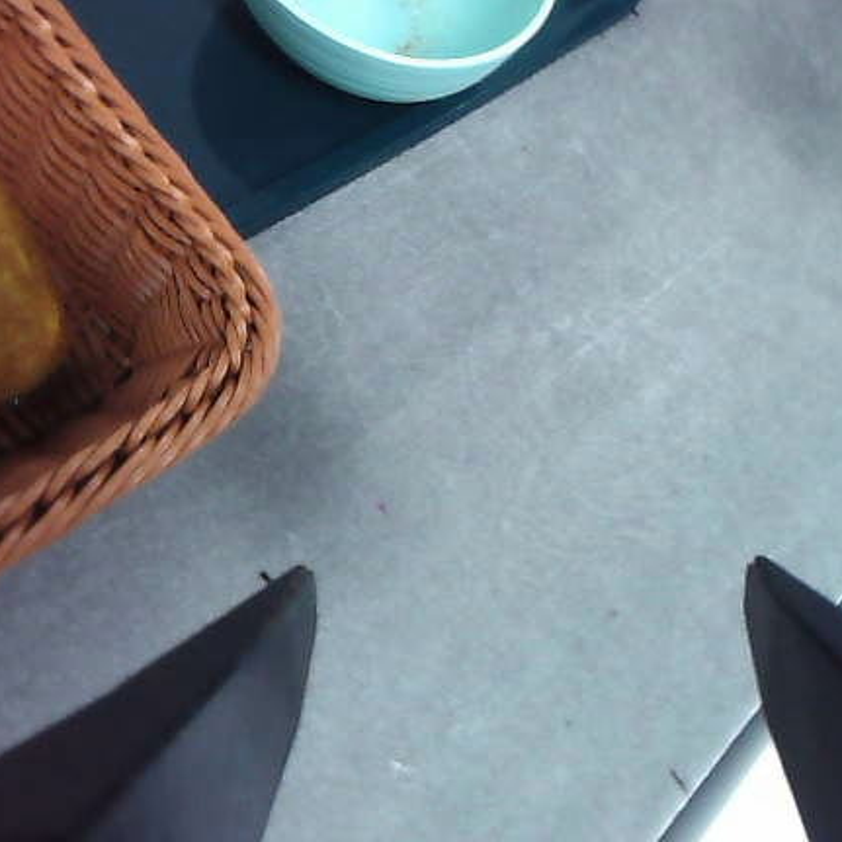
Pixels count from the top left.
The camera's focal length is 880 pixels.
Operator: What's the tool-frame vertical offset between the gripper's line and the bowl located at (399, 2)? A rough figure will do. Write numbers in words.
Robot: up by nine centimetres
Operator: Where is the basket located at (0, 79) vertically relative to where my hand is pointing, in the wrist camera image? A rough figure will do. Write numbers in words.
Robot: up by six centimetres
